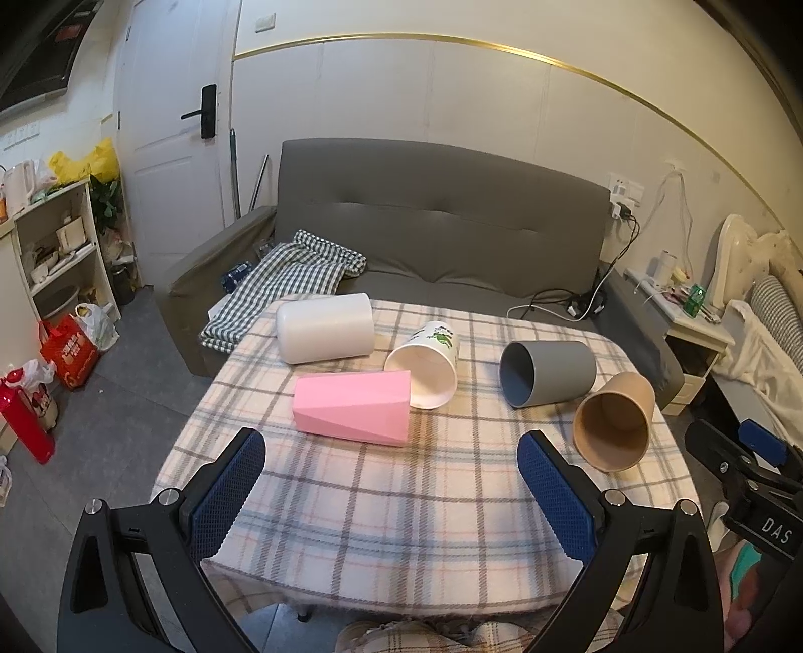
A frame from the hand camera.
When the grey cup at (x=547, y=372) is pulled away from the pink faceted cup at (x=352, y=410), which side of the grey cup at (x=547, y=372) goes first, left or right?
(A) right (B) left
A
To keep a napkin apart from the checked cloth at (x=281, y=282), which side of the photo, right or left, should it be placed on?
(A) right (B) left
A
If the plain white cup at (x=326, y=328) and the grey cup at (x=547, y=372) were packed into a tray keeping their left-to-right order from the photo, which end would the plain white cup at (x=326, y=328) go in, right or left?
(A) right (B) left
B
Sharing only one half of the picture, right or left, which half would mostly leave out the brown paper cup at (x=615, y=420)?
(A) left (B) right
A
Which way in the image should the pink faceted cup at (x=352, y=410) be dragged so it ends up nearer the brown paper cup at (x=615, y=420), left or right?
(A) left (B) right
B
